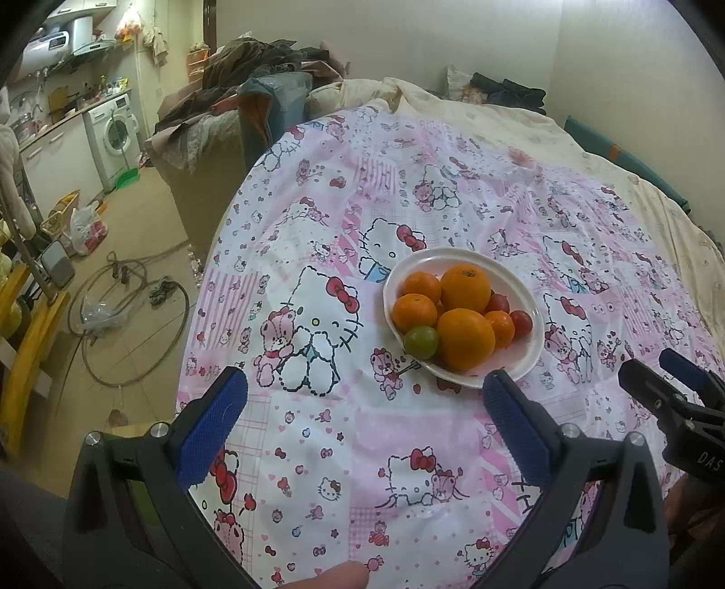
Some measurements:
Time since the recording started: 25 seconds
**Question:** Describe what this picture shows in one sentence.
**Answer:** A gripper's two jaws reach over a bed-like surface covered in a cartoon-cat print cloth, where a white plate of round fruit sits, with a cluttered room and kitchen area behind.

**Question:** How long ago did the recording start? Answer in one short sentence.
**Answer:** The recording started 25 seconds ago.

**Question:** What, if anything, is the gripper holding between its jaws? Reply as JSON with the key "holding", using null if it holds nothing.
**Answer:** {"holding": null}

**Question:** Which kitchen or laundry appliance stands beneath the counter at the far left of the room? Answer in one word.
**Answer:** Washer

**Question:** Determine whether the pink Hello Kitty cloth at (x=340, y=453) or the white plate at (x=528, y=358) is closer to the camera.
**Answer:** The pink Hello Kitty cloth.

